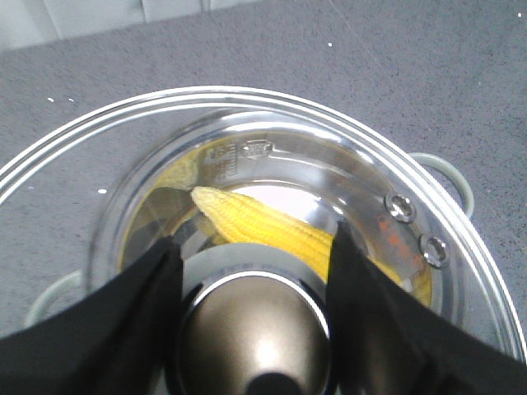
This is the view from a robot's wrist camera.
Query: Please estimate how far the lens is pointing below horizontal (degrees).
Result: 60°
